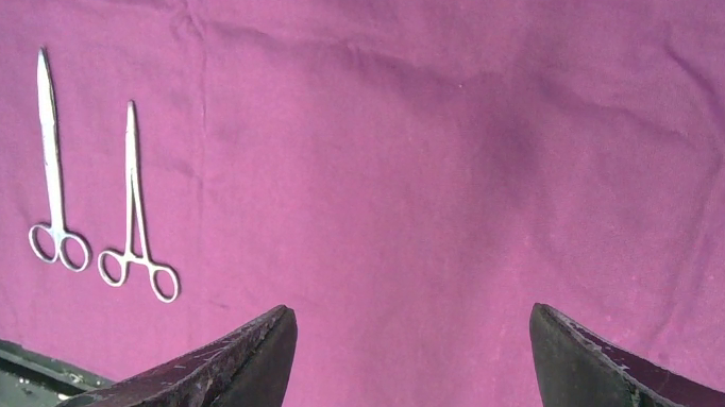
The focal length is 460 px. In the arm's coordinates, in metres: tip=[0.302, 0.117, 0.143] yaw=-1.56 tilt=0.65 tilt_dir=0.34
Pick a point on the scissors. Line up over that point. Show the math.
Scissors: pixel (56, 231)
Where the gripper would land: (468, 231)
Error right in the image ≈ -0.315 m
Error up in the image ≈ -0.018 m
Image right, in the arm's axes = (cos(yaw), sin(yaw)) = (cos(-1.56), sin(-1.56)) = (0.011, -1.000)
Image up, in the arm's axes = (-sin(yaw), cos(yaw)) = (1.000, 0.011)
Move = error right · image right + error up · image up = -0.315 · (0.011, -1.000) + (-0.018) · (1.000, 0.011) = (-0.021, 0.315) m
Goal = tip + move = (0.302, 0.117) + (-0.021, 0.315) = (0.281, 0.432) m
Length of the move = √((-0.021)² + 0.315²) = 0.316 m
Lined up before the move (within 0.02 m)? 0.316 ≥ 0.02, so no
